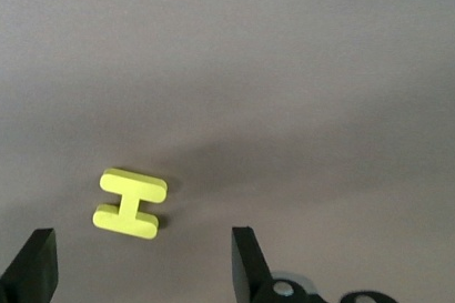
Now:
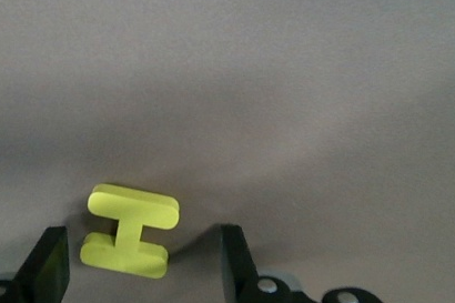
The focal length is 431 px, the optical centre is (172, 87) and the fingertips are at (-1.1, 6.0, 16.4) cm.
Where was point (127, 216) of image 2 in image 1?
[128, 193]
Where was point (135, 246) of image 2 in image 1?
[134, 215]
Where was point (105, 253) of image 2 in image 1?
[112, 219]
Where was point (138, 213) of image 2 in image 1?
[136, 190]
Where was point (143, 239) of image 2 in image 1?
[139, 210]
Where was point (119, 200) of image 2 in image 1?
[122, 180]
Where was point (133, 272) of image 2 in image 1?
[132, 233]
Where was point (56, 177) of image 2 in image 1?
[76, 158]
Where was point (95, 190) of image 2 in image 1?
[105, 172]
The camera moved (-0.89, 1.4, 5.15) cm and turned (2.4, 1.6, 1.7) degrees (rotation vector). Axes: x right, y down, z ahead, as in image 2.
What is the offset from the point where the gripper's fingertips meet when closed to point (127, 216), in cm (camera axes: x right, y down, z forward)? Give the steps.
Same point in image 1: (128, 193)
Lens distortion: small
With the camera's turn undone = (128, 193) rotated by (-2.4, -1.6, -1.7) degrees = (119, 214)
Disparity in x = 119 − 127 = -8 px, too small to triangulate
Estimated depth ≈ 14.7 cm
Right of the camera = (x − centre x) × depth / focal length = (127 − 172) × 14.7 / 431 = -1.5 cm
Down from the camera = (y − centre y) × depth / focal length = (216 − 87) × 14.7 / 431 = 4.4 cm
From the fingertips = (right, down, depth) − fingertips = (-1.5, 4.4, 14.7) − (-1.1, 6.0, 16.4) = (-0.4, -1.6, -1.7) cm
If I closed now, would that point be between the fingertips? maybe
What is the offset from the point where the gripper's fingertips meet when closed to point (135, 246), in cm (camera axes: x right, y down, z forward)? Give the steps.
Same point in image 1: (134, 215)
Lens distortion: small
With the camera's turn undone = (134, 215) rotated by (-2.4, -1.6, -1.7) degrees = (125, 237)
Disparity in x = 125 − 135 = -10 px
Pixels from centre = 125 − 172 = -47 px
Depth = (focal length × move right − pixels from centre × move ahead) / disparity = (431 × (-0.89) − (-47) × 5.15) / (-10) = (-383.59 − (-242.05)) / (-10) = -141.54 / (-10) = 14.2 cm
Right of the camera = (x − centre x) × depth / focal length = (135 − 172) × 14.2 / 431 = -1.2 cm
Down from the camera = (y − centre y) × depth / focal length = (246 − 87) × 14.2 / 431 = 5.2 cm
From the fingertips = (right, down, depth) − fingertips = (-1.2, 5.2, 14.2) − (-1.1, 6.0, 16.4) = (-0.1, -0.8, -2.2) cm
If I closed now, would that point be between the fingertips? yes
